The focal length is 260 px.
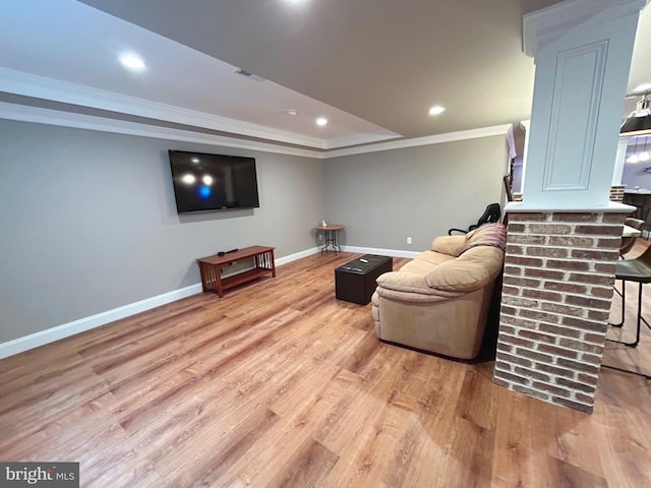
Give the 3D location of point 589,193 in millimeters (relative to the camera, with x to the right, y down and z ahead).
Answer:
(1413, -269, 1393)

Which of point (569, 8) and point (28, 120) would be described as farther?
point (28, 120)

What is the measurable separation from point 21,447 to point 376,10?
312 cm

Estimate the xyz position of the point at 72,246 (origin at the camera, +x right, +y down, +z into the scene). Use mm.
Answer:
(-2630, 26, 2707)

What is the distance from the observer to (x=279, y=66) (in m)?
1.82

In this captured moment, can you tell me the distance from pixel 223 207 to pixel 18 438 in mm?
2904

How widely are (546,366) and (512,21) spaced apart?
6.63ft

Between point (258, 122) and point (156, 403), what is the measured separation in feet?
11.1

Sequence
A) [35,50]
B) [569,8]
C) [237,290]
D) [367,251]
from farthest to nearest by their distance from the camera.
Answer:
1. [367,251]
2. [237,290]
3. [35,50]
4. [569,8]

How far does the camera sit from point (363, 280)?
3.03m

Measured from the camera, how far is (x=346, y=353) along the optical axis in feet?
7.27

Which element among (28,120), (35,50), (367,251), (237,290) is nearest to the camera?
(35,50)

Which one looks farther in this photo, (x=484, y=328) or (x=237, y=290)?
(x=237, y=290)

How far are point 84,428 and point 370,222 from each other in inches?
190

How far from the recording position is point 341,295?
3246mm

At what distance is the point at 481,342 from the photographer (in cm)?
206

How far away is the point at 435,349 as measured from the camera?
210cm

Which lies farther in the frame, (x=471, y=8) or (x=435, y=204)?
(x=435, y=204)

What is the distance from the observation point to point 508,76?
2.19m

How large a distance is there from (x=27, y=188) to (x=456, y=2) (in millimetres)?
3677

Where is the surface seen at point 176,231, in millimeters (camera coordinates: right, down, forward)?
(-2002, -171, 3496)

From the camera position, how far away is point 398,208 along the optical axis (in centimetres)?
509

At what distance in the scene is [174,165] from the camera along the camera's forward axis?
10.9 ft
